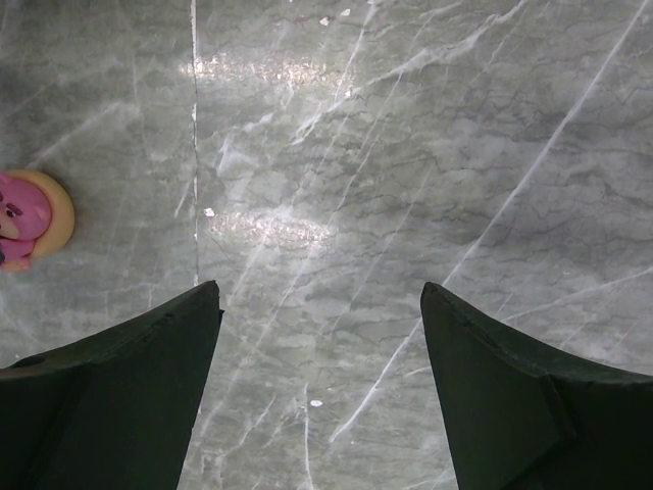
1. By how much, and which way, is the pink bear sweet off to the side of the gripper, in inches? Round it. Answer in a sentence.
With respect to the gripper tips, the lateral displacement of the pink bear sweet is 7 inches left.
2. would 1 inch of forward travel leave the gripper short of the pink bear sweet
Yes
